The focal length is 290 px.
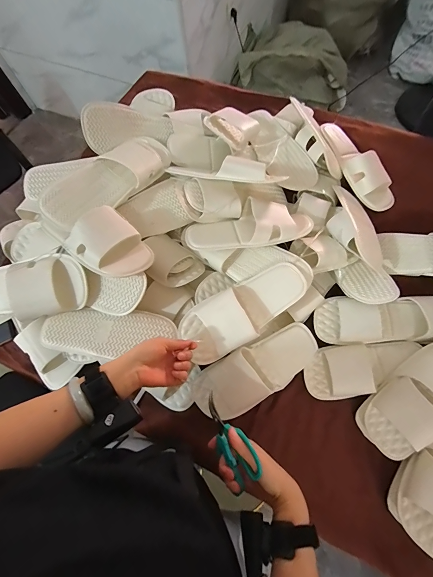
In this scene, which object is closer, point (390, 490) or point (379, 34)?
point (390, 490)

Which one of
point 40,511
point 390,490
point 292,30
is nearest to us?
point 40,511

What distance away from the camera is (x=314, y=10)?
1.764 meters

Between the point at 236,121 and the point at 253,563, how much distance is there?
90.9cm

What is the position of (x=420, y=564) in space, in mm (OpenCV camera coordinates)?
(350, 474, 505)

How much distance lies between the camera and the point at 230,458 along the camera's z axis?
44.7 cm

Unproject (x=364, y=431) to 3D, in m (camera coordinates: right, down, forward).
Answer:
(0.278, 0.269, 0.552)

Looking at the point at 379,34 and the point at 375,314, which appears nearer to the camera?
the point at 375,314

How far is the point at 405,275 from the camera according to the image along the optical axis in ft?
2.112

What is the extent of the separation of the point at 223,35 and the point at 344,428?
1.756 metres

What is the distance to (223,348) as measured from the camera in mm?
547

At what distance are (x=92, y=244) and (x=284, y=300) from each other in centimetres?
37.4

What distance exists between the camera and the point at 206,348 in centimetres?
56.5

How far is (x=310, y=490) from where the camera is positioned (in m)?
0.545

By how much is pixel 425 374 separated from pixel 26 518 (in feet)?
2.114

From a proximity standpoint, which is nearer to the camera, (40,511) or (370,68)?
(40,511)

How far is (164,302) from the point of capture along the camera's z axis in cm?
61.9

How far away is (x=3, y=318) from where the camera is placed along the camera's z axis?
2.023ft

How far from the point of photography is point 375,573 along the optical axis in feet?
3.572

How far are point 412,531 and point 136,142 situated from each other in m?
0.914

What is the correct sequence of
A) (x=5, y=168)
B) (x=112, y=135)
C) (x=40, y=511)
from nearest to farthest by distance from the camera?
(x=40, y=511) < (x=112, y=135) < (x=5, y=168)

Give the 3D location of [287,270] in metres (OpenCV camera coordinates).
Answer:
(0.143, -0.037, 0.592)

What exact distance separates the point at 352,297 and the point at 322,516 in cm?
41.3
